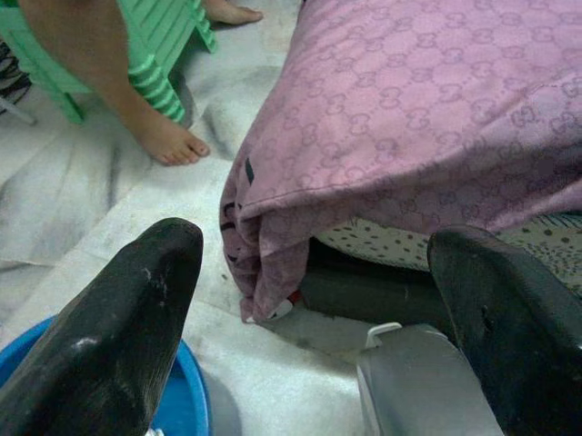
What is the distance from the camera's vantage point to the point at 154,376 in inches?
2.80

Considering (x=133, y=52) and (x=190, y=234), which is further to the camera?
(x=133, y=52)

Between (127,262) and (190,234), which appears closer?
(127,262)

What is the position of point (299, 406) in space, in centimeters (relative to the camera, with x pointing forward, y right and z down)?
(54.2, 0.6, 27.8)

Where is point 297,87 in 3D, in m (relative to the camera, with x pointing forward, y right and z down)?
(0.250, 0.002, -0.089)

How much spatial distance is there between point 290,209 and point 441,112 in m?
0.108

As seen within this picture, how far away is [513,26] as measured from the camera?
0.230 meters

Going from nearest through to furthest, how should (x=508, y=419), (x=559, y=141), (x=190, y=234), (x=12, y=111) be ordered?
(x=508, y=419) → (x=190, y=234) → (x=559, y=141) → (x=12, y=111)

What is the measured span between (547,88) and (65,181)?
94.8 centimetres

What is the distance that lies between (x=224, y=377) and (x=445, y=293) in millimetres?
555

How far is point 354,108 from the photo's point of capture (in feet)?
0.726

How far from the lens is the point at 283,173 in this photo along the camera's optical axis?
9.40 inches

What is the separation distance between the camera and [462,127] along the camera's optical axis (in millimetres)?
197

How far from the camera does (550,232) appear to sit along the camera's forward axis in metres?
0.254

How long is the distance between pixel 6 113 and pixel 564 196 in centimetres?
125.9

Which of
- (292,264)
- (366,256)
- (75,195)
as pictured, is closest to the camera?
(292,264)

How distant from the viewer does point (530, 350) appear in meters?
0.061

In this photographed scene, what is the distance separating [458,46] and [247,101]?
2.280 ft

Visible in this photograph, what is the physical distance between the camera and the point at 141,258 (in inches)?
2.80

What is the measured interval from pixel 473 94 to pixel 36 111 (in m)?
1.150

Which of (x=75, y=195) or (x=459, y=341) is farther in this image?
(x=75, y=195)

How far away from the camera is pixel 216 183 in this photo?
0.788 m

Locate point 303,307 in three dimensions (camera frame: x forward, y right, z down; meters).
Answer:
(0.616, 0.013, 0.149)
